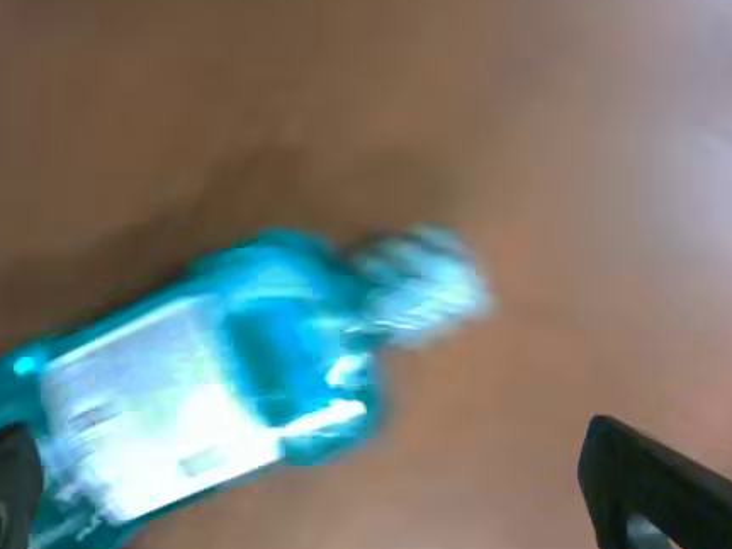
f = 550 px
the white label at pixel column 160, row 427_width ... 2.3 inches.
